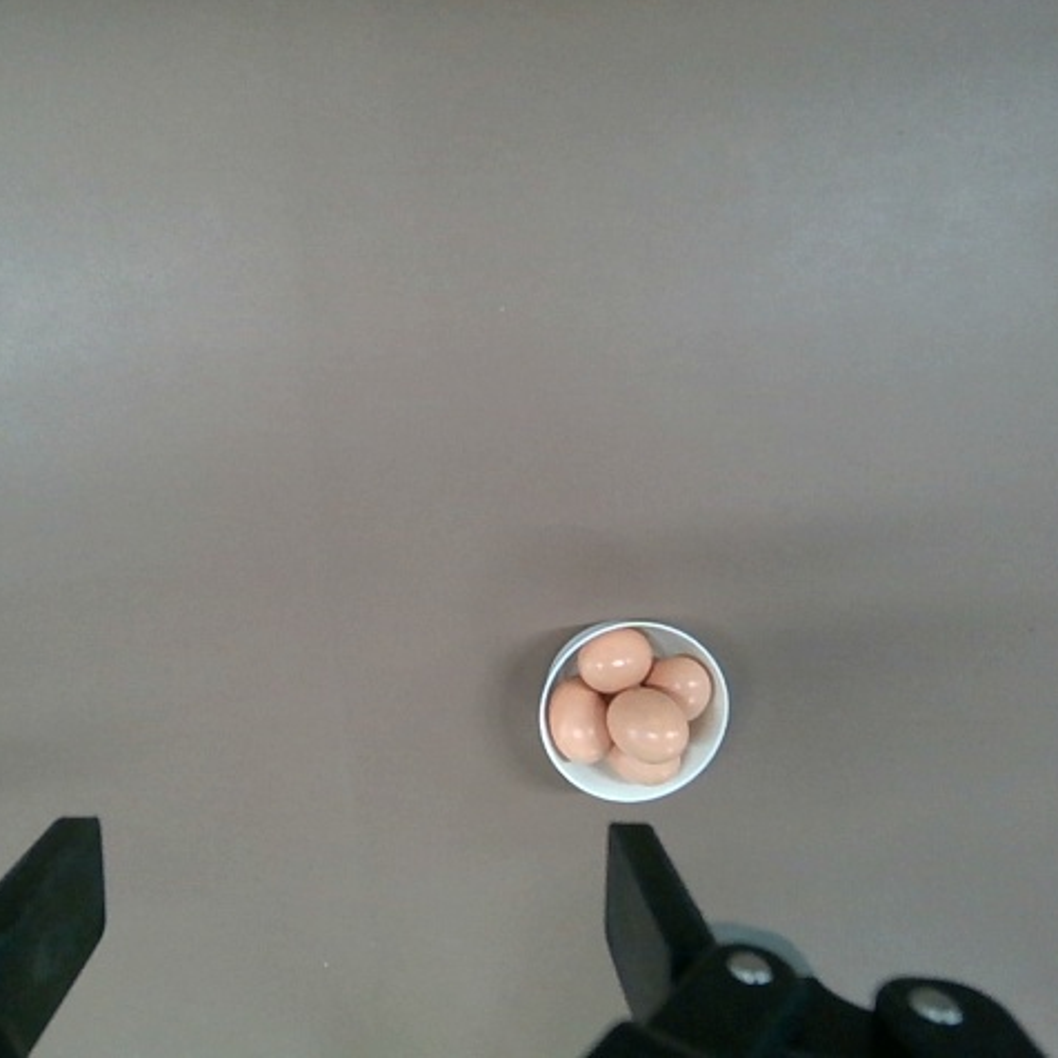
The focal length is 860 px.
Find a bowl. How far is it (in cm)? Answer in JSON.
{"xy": [599, 781], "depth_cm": 54.7}
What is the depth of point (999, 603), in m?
0.57
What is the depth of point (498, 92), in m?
0.51
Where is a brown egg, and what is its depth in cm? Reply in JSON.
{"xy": [647, 723], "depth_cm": 51.0}
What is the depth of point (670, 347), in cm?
54.1
